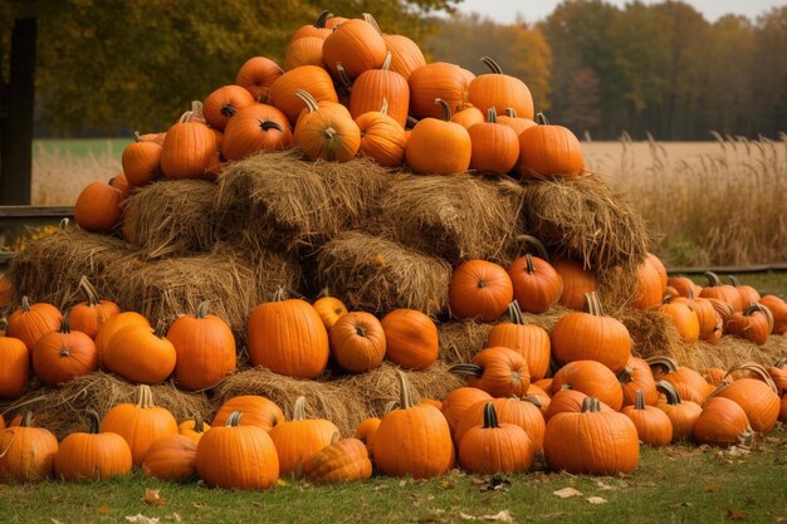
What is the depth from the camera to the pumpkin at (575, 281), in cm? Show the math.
Opposite edges: (575, 260), (575, 310)
True size parallel to the image plane ~ 31.5 cm
Apparent size = 310 - 260 = 50 px
Focal length ~ 1140 px
Depth = focal length * true size / apparent size = 1140 * 31.5 / 50 = 718.2 cm
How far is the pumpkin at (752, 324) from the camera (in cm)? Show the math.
Opposite edges: (726, 324), (773, 324)
True size parallel to the image plane ~ 33.0 cm
Apparent size = 773 - 726 = 47 px
Depth = focal length * true size / apparent size = 1140 * 33.0 / 47 = 800.4 cm
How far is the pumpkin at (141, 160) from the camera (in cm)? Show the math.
Opposite edges: (136, 132), (136, 187)
True size parallel to the image plane ~ 35.7 cm
Apparent size = 187 - 132 = 55 px
Depth = focal length * true size / apparent size = 1140 * 35.7 / 55 = 740.0 cm
